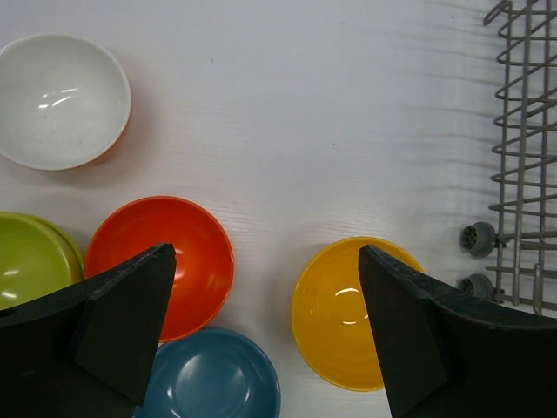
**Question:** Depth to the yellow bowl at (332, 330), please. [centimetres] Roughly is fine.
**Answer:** 30 centimetres

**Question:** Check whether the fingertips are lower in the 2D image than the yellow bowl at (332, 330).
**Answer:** no

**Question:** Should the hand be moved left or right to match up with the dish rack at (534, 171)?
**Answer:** right

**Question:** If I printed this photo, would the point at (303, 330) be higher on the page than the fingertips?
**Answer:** no

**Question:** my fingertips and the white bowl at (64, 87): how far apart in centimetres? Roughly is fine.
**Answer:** 28 centimetres

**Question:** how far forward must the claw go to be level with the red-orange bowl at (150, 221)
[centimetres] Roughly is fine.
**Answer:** 9 centimetres

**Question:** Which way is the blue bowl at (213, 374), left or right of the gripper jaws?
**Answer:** left

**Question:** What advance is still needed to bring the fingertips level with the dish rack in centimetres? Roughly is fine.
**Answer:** 17 centimetres

